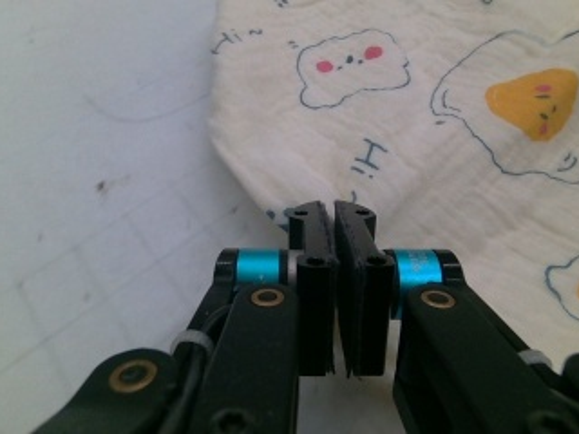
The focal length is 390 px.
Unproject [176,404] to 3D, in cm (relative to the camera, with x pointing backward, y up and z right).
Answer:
(-5.3, -2.6, -1.5)

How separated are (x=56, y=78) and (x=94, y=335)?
5.14 inches

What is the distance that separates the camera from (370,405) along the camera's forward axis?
107 millimetres

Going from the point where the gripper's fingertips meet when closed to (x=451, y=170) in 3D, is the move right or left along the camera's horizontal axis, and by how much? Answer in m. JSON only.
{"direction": "right", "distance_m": 0.047}

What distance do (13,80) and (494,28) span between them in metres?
0.232

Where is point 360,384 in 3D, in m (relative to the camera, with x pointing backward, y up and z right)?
(-0.107, -0.046, 0.019)

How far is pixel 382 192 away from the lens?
0.421 feet

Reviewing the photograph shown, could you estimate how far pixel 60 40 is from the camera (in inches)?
7.84

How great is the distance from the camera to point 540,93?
0.533 feet

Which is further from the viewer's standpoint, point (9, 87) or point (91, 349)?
point (9, 87)

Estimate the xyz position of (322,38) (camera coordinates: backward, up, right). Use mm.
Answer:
(-189, 86, 16)

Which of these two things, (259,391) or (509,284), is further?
(509,284)

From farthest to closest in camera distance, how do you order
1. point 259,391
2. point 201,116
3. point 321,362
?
1. point 201,116
2. point 321,362
3. point 259,391

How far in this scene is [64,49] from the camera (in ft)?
0.641

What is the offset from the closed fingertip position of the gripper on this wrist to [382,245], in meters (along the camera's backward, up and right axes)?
(-0.006, -0.002, 0.018)

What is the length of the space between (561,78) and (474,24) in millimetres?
50

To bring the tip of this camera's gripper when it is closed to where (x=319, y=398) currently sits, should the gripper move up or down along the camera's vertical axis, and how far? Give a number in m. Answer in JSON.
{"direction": "down", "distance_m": 0.044}

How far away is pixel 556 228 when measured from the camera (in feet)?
0.442

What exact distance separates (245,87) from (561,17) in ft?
0.509

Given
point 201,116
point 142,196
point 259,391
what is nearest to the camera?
point 259,391

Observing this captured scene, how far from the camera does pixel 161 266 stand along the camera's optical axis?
13.1cm

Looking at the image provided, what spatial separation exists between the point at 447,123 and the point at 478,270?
6.8 cm

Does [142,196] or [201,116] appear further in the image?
[201,116]

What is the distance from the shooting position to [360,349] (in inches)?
3.14

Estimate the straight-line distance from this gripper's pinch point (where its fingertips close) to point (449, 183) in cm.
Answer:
5.1

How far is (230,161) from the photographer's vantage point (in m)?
0.146

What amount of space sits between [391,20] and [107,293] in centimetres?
17.9
